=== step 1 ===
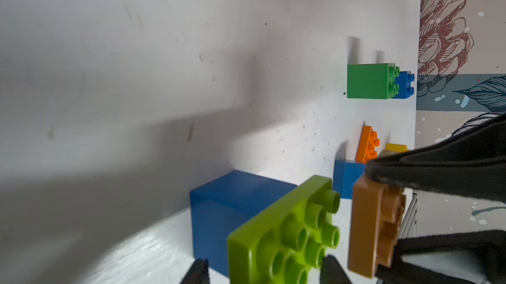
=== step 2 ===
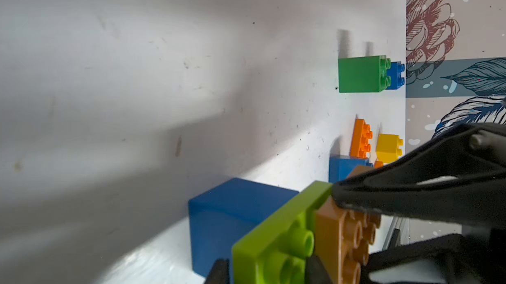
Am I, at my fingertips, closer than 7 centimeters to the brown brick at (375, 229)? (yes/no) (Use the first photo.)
yes

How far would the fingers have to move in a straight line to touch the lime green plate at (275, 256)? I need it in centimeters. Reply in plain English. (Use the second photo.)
The separation between the fingertips and the lime green plate at (275, 256) measures 1.3 centimeters.

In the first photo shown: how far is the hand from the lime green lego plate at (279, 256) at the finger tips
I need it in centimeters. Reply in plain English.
The gap between the jaw tips and the lime green lego plate at (279, 256) is about 1.0 centimeters.

